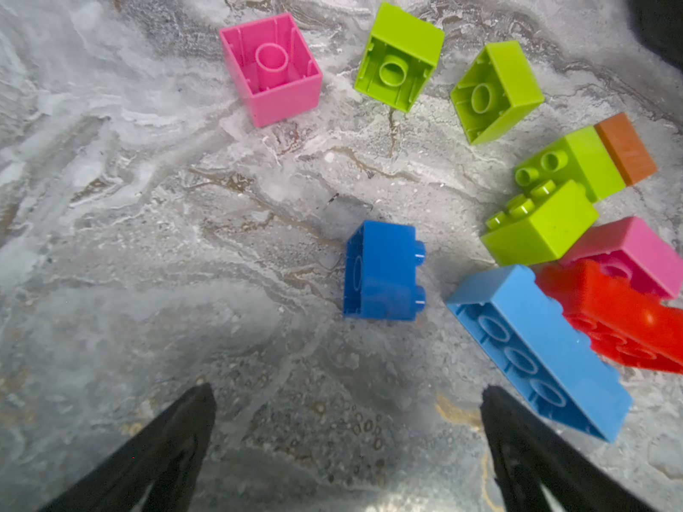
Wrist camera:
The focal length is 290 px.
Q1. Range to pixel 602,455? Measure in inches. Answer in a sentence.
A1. Pixel 602,455 has a depth from the camera of 5.3 inches.

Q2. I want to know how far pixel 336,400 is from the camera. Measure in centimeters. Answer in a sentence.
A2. Pixel 336,400 lies at roughly 11.9 centimeters from the camera.

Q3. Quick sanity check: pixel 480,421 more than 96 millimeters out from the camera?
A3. yep

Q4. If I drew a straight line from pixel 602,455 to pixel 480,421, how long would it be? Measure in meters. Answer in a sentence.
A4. Measured point to point, pixel 602,455 and pixel 480,421 are 0.064 meters apart.

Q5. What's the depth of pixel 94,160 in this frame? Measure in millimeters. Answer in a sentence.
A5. Looking through the camera, pixel 94,160 is about 117 millimeters away.

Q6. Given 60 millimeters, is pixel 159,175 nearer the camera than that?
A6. nope

